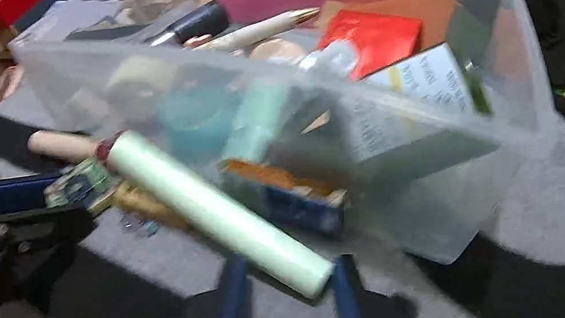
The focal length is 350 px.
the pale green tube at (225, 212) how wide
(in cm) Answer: 1.7 centimeters
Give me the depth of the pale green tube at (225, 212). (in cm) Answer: 12.7 centimeters
